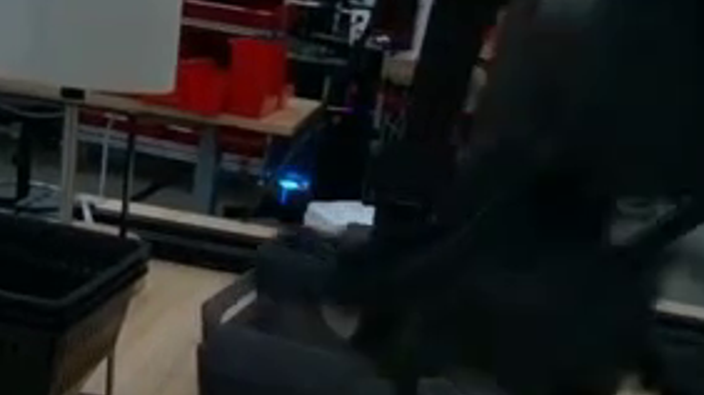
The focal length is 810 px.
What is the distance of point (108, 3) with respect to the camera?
62.0cm

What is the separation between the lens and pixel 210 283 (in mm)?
740

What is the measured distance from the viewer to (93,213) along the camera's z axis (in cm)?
83.5

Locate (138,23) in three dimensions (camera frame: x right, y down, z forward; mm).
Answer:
(-165, -133, 639)

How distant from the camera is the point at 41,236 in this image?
462 millimetres

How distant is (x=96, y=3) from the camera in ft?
2.02

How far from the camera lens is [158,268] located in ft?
2.48

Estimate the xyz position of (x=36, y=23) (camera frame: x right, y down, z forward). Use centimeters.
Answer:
(-22.9, -12.5, 59.7)

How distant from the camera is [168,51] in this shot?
2.165 feet

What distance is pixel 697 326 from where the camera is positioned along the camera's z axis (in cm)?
79.4

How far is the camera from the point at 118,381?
521 mm

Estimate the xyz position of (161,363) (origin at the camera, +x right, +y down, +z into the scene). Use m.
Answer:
(-0.134, 0.117, 0.557)
